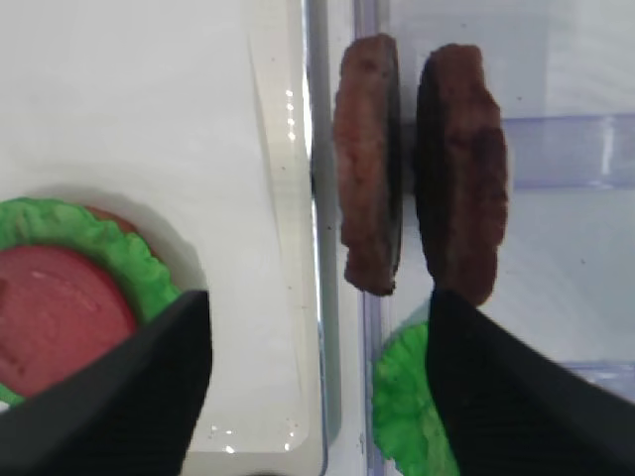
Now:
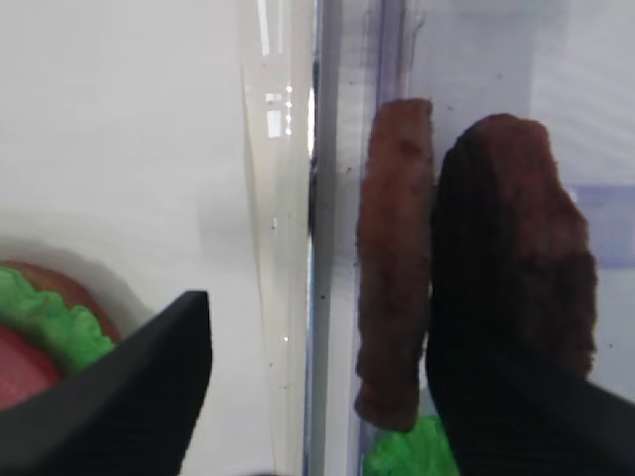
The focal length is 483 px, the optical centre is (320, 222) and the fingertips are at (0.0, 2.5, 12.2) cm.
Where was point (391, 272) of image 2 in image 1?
[355, 152]
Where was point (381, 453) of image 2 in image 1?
[387, 360]
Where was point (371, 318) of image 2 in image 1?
[345, 193]
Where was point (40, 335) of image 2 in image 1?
[104, 260]
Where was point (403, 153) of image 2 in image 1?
[363, 69]
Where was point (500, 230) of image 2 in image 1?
[439, 123]
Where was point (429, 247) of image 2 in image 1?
[384, 135]
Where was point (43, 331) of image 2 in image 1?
[106, 256]
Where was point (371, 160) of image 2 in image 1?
[341, 78]
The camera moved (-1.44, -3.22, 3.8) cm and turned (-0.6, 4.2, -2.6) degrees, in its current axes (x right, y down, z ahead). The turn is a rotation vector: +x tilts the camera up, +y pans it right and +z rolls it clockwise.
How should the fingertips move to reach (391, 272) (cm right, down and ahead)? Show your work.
In image 1: (355, 152)
Lens distortion: small
With the camera's turn undone = (355, 152) rotated by (0.6, -4.2, 2.6) degrees = (323, 148)
Shift in y = 148 - 272 = -124 px
Pixels from centre = 148 - 222 = -74 px
Depth = (focal length * move down - pixels from centre * move ahead) / shift = (483 * (-3.22) - (-74) * 3.8) / (-124) = (-1555.26 - (-281.2)) / (-124) = -1274.06 / (-124) = 10.3 cm
Right of the camera = (x - centre x) * depth / focal length = (391 - 320) * 10.3 / 483 = 1.5 cm
Down from the camera = (y - centre y) * depth / focal length = (272 - 222) * 10.3 / 483 = 1.1 cm
Offset = (right, down, depth) - fingertips = (1.5, 1.1, 10.3) - (0.0, 2.5, 12.2) = (1.5, -1.4, -1.9) cm
Is that point where the fingertips would close? no
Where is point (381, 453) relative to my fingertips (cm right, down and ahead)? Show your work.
In image 1: (387, 360)
Lens distortion: small
With the camera's turn undone = (387, 360) rotated by (0.6, -4.2, 2.6) degrees = (345, 356)
Shift in y = 356 - 453 = -97 px
Pixels from centre = 356 - 222 = 134 px
Depth = (focal length * move down - pixels from centre * move ahead) / shift = (483 * (-3.22) - 134 * 3.8) / (-97) = (-1555.26 - 509.2) / (-97) = -2064.46 / (-97) = 21.3 cm
Right of the camera = (x - centre x) * depth / focal length = (381 - 320) * 21.3 / 483 = 2.7 cm
Down from the camera = (y - centre y) * depth / focal length = (453 - 222) * 21.3 / 483 = 10.2 cm
Offset = (right, down, depth) - fingertips = (2.7, 10.2, 21.3) - (0.0, 2.5, 12.2) = (2.7, 7.7, 9.1) cm
Is that point where the fingertips would close? no
